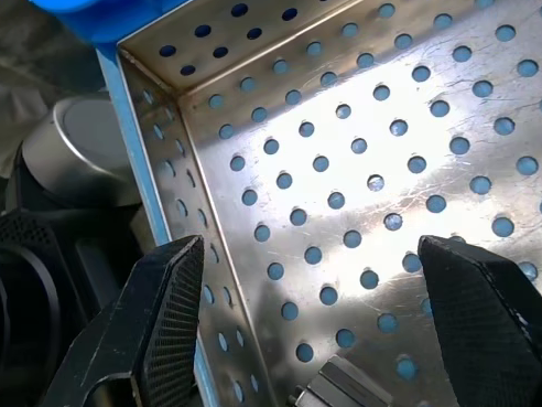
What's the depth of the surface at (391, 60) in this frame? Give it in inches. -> Roughly 6.2 in
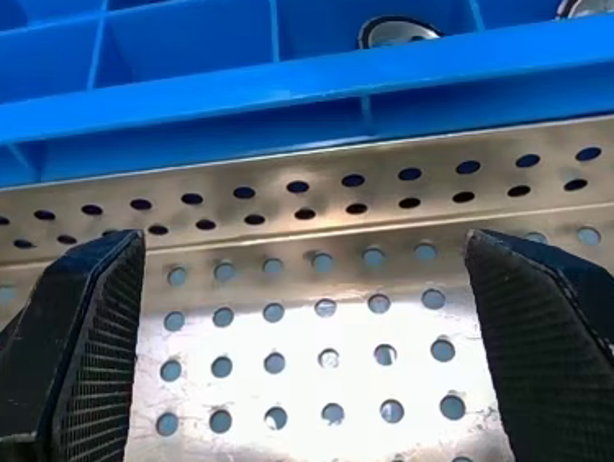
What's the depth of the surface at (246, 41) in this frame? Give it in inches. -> Roughly 8.5 in
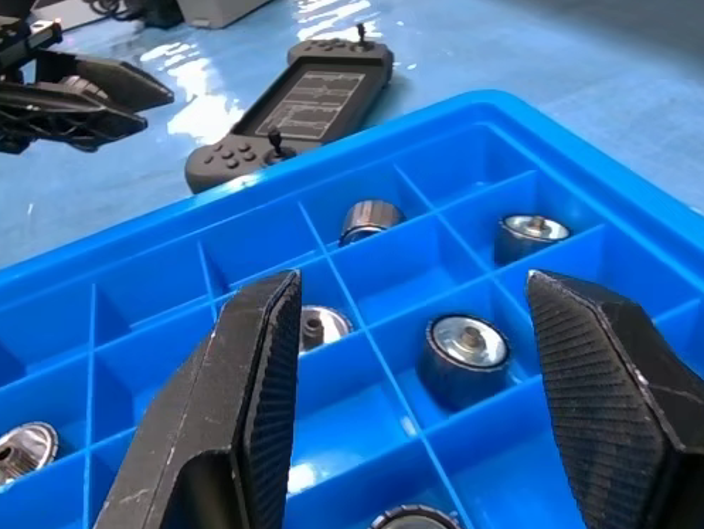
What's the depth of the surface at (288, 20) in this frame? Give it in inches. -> Roughly 24.0 in
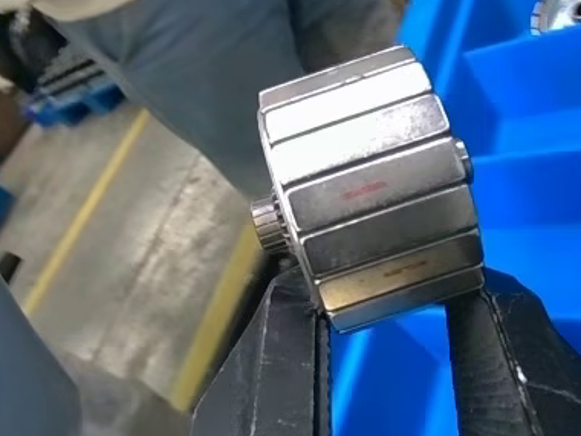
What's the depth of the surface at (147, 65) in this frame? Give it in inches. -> Roughly 25.4 in
